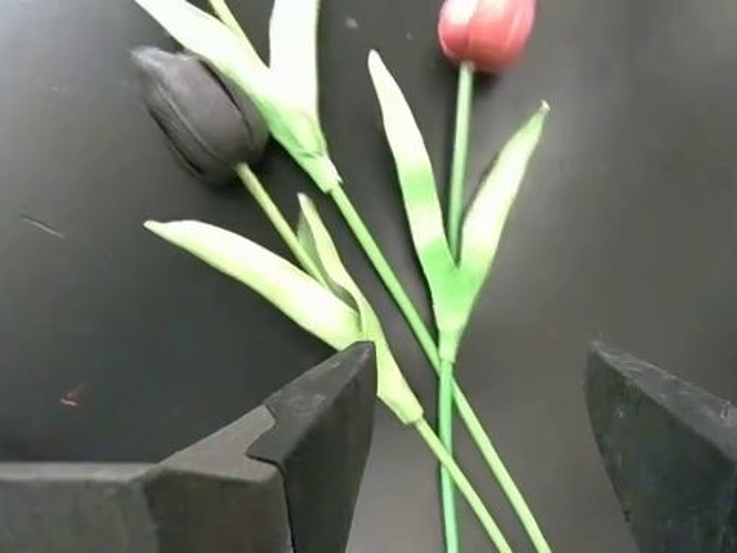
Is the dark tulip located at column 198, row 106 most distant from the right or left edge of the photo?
right
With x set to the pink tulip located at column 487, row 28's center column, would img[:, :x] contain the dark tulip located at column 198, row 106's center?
yes
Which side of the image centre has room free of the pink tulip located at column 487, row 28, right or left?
left
